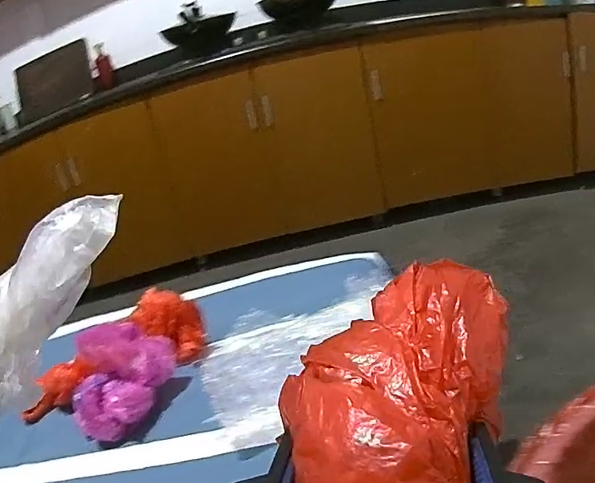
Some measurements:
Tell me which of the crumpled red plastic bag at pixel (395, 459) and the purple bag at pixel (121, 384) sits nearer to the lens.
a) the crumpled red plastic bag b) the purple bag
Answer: a) the crumpled red plastic bag
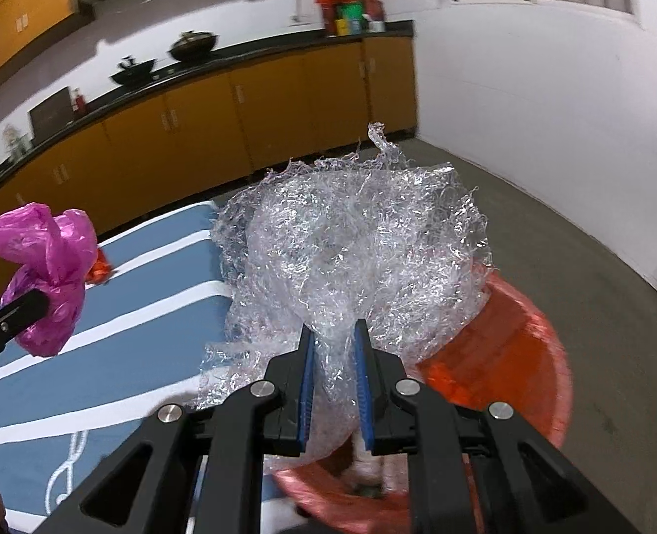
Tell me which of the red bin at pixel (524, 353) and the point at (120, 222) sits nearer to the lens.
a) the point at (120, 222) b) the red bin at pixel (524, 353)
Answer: b) the red bin at pixel (524, 353)
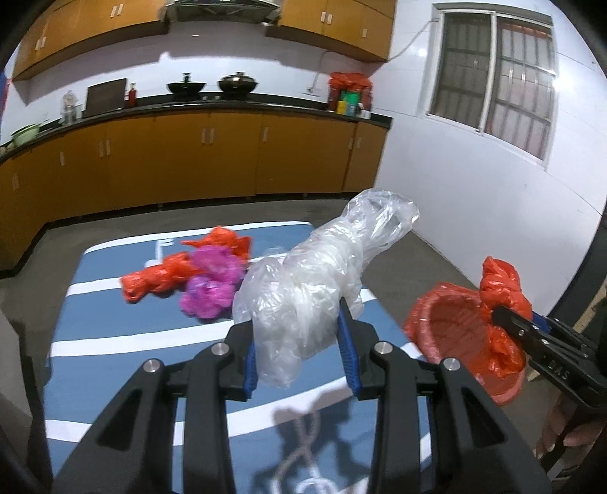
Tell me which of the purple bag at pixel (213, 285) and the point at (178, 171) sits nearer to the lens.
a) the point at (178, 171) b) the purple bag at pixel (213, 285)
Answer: b) the purple bag at pixel (213, 285)
